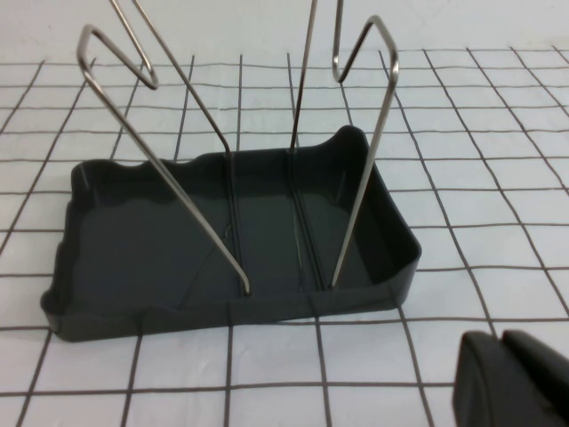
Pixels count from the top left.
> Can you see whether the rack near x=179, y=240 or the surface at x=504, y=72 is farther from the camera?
The surface at x=504, y=72.
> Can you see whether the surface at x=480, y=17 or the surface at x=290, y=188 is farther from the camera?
The surface at x=480, y=17.
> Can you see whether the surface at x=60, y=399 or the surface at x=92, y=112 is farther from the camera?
The surface at x=92, y=112.
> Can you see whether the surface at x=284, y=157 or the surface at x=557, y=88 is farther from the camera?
The surface at x=557, y=88.
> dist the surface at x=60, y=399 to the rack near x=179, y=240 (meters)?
0.123 m.
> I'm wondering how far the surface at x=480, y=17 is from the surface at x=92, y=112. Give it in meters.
0.407 m.
